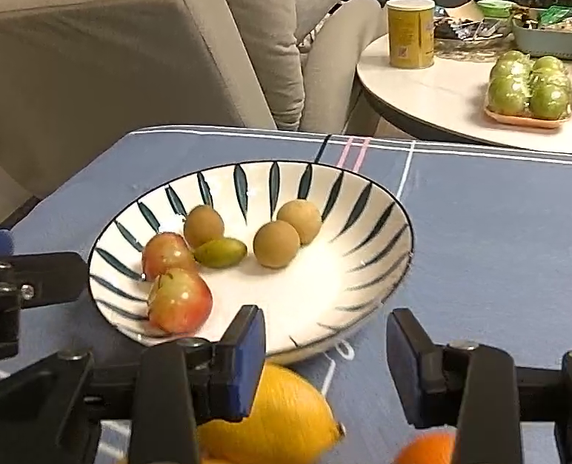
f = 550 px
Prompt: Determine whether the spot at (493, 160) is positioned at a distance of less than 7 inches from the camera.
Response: no

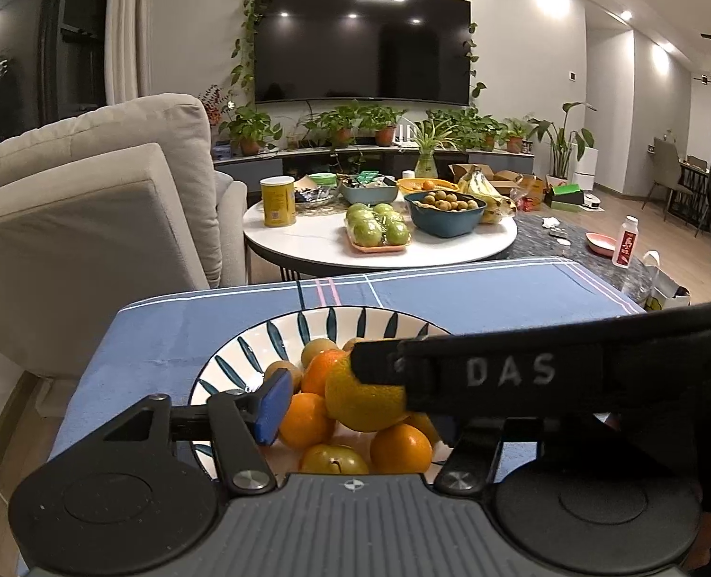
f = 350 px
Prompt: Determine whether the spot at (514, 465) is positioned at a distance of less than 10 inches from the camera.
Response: yes

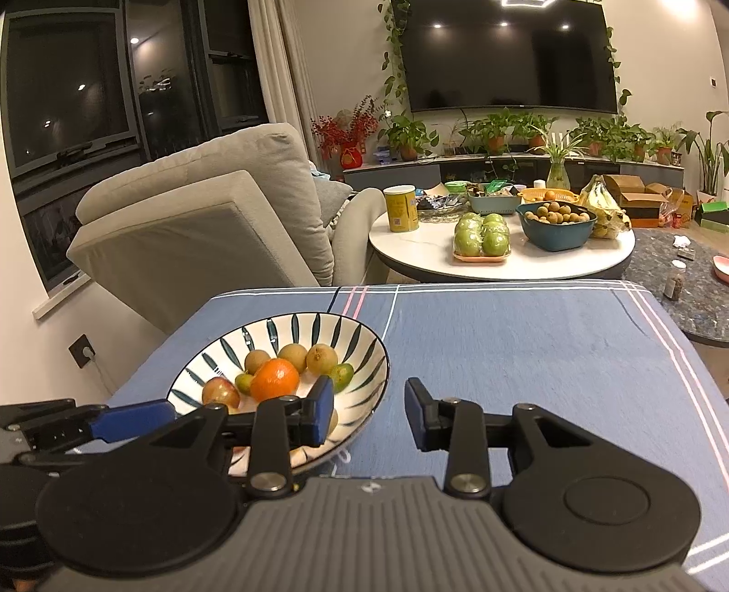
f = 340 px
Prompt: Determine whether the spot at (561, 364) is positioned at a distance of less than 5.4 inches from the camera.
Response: no

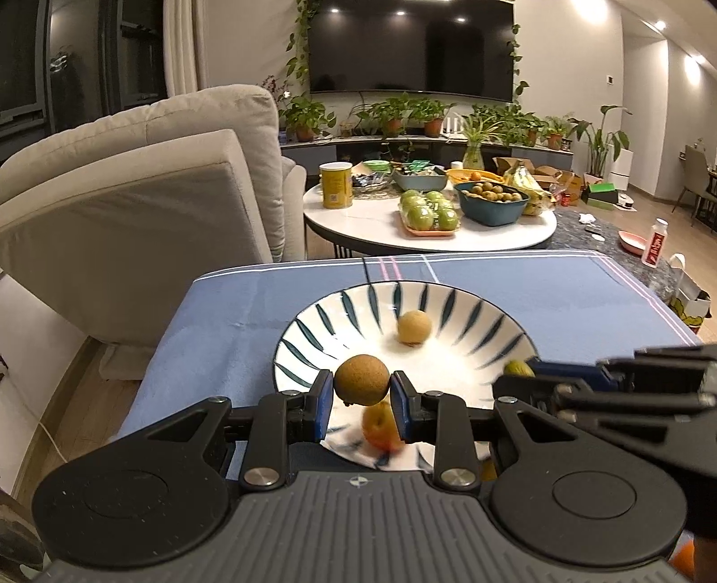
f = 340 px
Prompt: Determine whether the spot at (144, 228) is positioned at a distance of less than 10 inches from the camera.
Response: no

